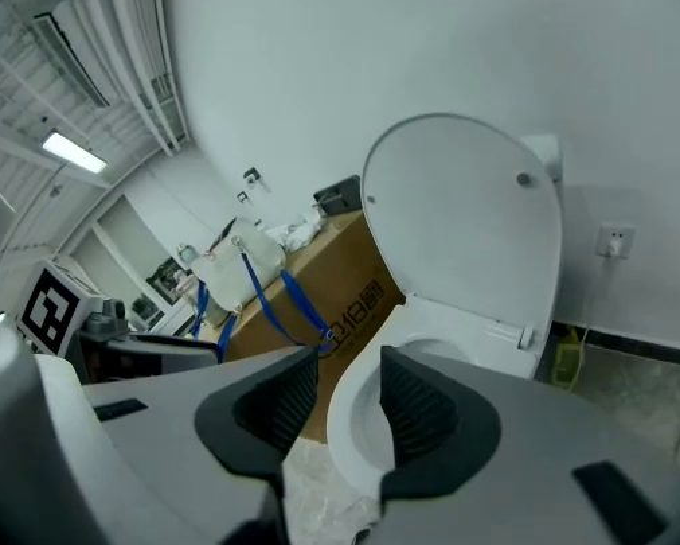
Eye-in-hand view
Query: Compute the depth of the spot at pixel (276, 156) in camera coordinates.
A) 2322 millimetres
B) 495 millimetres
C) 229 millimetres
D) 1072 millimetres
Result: D)
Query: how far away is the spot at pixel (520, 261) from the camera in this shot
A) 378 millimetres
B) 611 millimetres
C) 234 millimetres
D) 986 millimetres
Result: C)
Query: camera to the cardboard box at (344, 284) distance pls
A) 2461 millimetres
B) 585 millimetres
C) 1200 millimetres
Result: B)
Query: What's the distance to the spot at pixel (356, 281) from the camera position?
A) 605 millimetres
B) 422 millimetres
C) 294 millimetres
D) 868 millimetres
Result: A)
